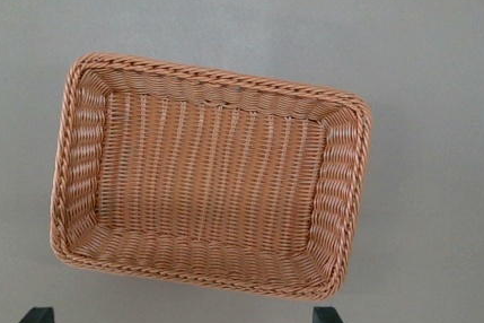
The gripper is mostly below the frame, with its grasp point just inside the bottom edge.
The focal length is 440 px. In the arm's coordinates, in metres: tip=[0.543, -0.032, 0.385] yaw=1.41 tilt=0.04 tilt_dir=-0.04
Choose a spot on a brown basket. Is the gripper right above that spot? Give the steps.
Brown basket: at (202, 175)
Where the gripper would land: (202, 160)
Error right in the image ≈ -0.001 m
Error up in the image ≈ -0.019 m
Image right, in the arm's axes = (cos(yaw), sin(yaw)) = (cos(1.41), sin(1.41)) = (0.160, 0.987)
Image up, in the arm's axes = (-sin(yaw), cos(yaw)) = (-0.987, 0.160)
Move = error right * image right + error up * image up = -0.001 * (0.160, 0.987) + (-0.019) * (-0.987, 0.160) = (0.019, -0.004) m
New position = tip + move = (0.543, -0.032) + (0.019, -0.004) = (0.562, -0.036) m
Distance to move = sqrt(0.019^2 + (-0.004)^2) = 0.019 m
Lined up (within 0.02 m)? 0.019 < 0.02, so yes
